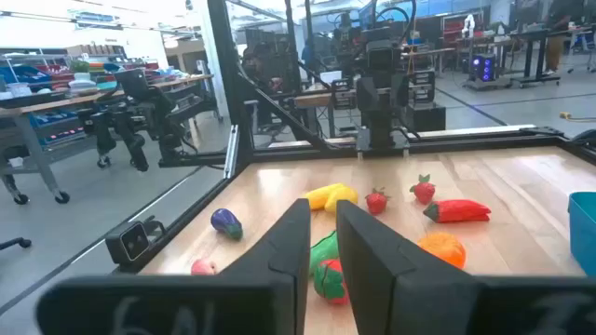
### Depth estimate for the spot at pixel x=433, y=162, please. Answer in a sentence.
The camera is 0.66 m from the spot at pixel x=433, y=162.

### Which is closer: the spot at pixel x=456, y=258, the spot at pixel x=524, y=86? Answer in a sentence.
The spot at pixel x=456, y=258 is closest.

### The spot at pixel x=587, y=64 — depth? Tell me briefly.
Close to 5.05 m.

### Compare the spot at pixel x=337, y=171 with the spot at pixel x=20, y=14: which one is closer to the camera? Answer in a sentence.
The spot at pixel x=337, y=171 is closer.

### Camera-to-spot at pixel x=12, y=109 range? Answer in a sentence.
It's roughly 3.04 m from the lens.

